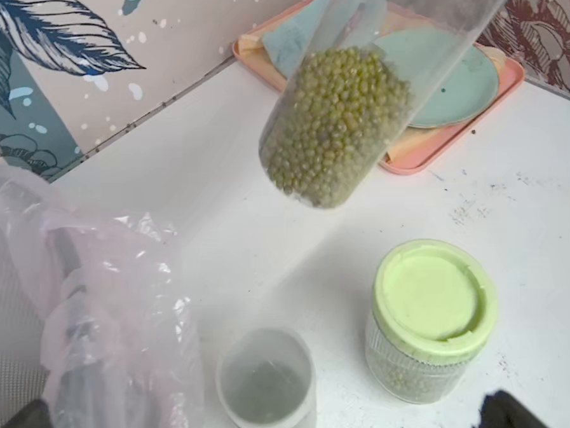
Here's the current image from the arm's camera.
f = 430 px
- required jaw opening for the pale green lid at (x=434, y=291): 7.7 centimetres
- camera proximity the pale green lid at (x=434, y=291) vs the teal plate at (x=468, y=90): the pale green lid
